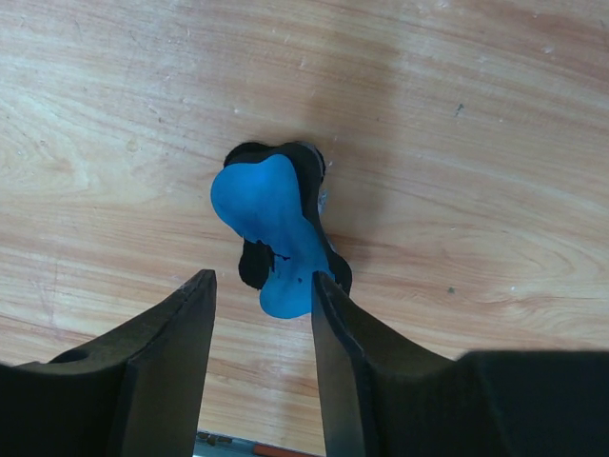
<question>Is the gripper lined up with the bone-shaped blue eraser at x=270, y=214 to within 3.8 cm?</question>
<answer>yes</answer>
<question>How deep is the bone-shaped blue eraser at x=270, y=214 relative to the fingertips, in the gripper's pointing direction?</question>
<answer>0.5 in</answer>
